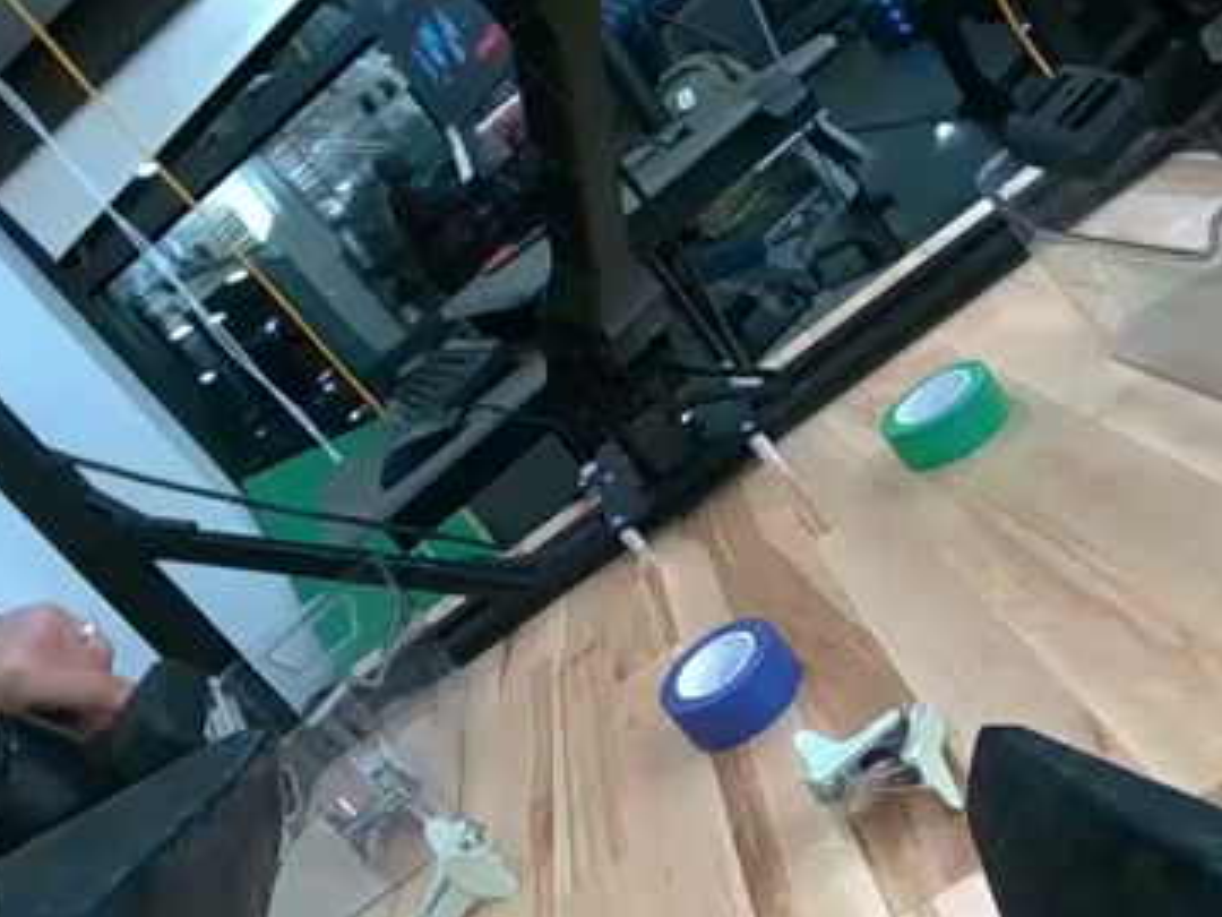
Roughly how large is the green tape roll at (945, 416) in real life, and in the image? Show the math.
Physical size: about 5.8 cm
Opposite edges: (894, 451), (996, 383)
Size in the image = sqrt((996 - 894)^2 + (451 - 383)^2) = 123 px
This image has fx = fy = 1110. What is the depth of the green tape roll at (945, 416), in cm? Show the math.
Depth = focal length * physical size / size in the image = 1110 * 5.8 / 123 = 52.3 cm
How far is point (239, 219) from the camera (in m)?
3.518
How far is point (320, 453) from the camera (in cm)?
368.5
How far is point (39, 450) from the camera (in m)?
0.745
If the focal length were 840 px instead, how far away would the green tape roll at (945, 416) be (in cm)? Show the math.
Depth = focal length * physical size / size in the image = 840 * 5.8 / 123 = 39.6 cm
